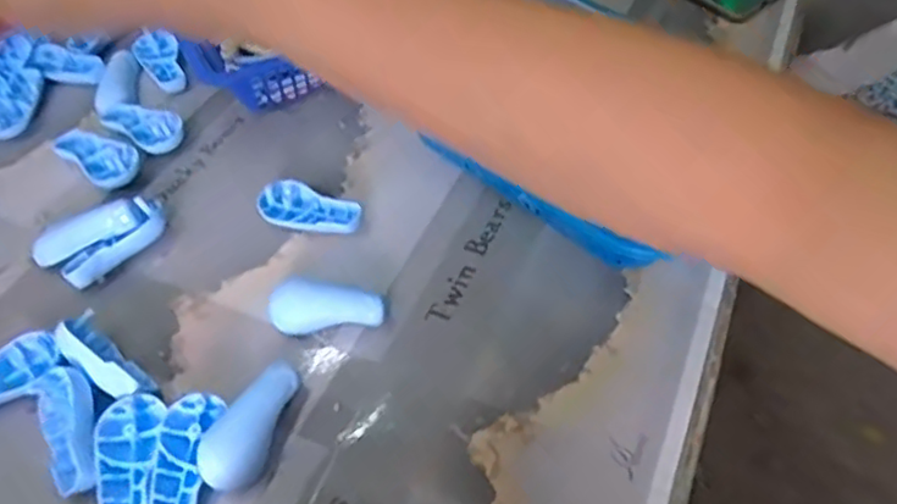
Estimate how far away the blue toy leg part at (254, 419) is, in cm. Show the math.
Opposite edges: (274, 363), (218, 492)
Actual span ≈ 7.6 cm
Apparent span = √((274 − 218)² + (492 − 363)²) = 141 px
Focal length ≈ 710 px
Distance = focal length × actual span ÷ apparent span = 710 × 7.6 ÷ 141 = 38.3 cm
